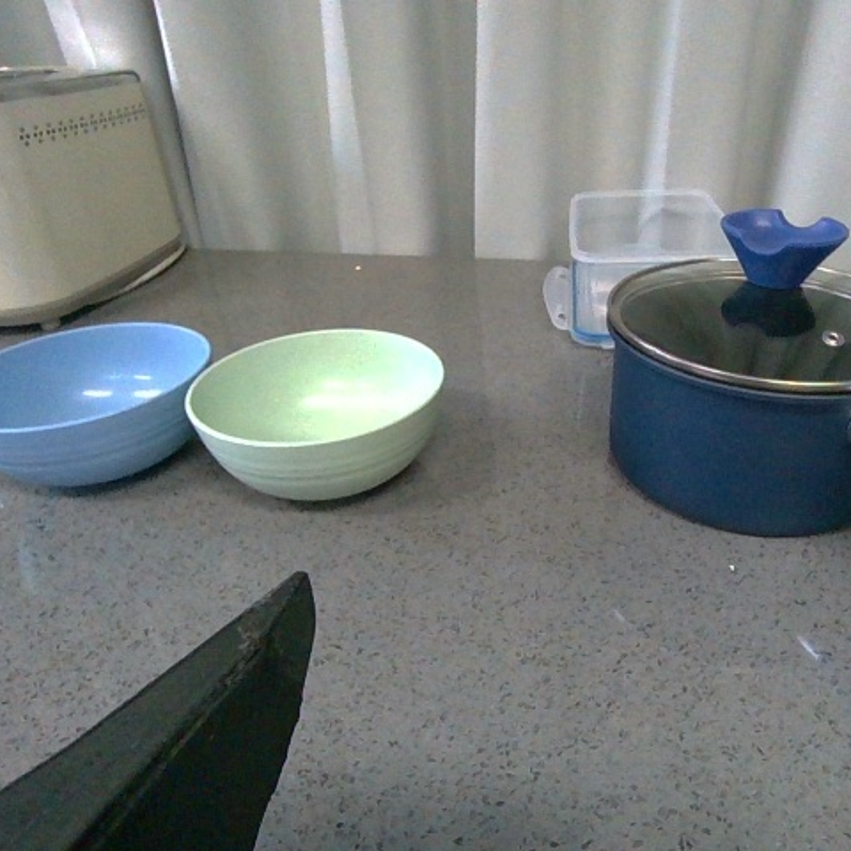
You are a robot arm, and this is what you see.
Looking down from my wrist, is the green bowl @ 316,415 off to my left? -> Yes.
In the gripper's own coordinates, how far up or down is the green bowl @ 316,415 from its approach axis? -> The gripper should go 0.136 meters down.
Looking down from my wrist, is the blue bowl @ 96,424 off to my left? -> Yes.
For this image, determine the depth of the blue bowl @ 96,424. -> 0.345 meters, roughly.
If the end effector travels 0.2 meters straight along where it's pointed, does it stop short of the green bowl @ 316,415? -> Yes.
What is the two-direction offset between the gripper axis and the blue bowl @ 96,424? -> It's 0.224 meters left and 0.099 meters down in the gripper's frame.
